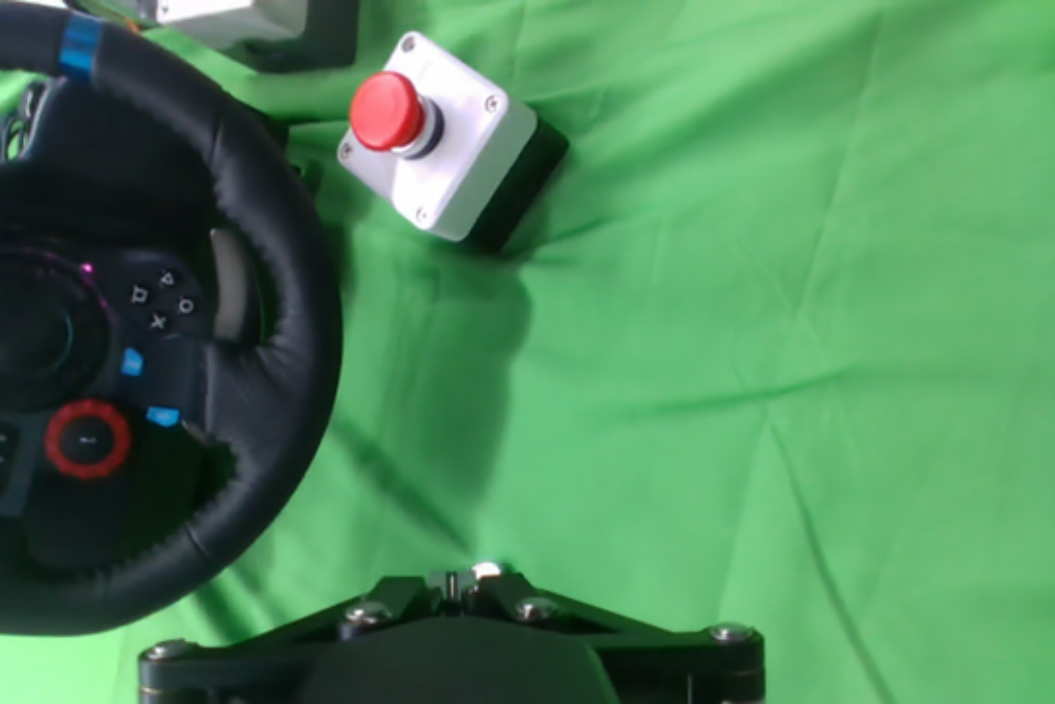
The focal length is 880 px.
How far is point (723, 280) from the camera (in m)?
0.399
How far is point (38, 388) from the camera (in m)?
0.393
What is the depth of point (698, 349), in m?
0.402
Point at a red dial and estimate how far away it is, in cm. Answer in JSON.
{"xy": [90, 431], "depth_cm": 39.4}
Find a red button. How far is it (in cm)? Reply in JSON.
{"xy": [385, 114], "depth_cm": 38.4}
